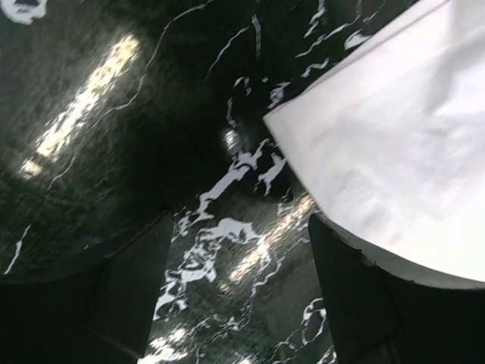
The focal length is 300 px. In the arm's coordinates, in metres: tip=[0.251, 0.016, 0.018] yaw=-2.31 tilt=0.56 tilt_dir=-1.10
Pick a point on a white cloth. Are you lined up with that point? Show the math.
White cloth: pixel (383, 138)
Where the gripper would land: (235, 213)
Gap right in the picture ≈ 0.082 m
Gap up in the picture ≈ 0.039 m
Picture right, in the arm's axes = (cos(yaw), sin(yaw)) = (cos(-2.31), sin(-2.31)) = (-0.674, -0.739)
Picture up, in the arm's axes = (-sin(yaw), cos(yaw)) = (0.739, -0.674)
Move = gap right · picture right + gap up · picture up = 0.082 · (-0.674, -0.739) + 0.039 · (0.739, -0.674) = (-0.026, -0.087) m
Goal = tip + move = (0.251, 0.016) + (-0.026, -0.087) = (0.225, -0.071) m
Distance to move = √((-0.026)² + (-0.087)²) = 0.091 m
Lined up (within 0.02 m)? 0.091 ≥ 0.02, so no
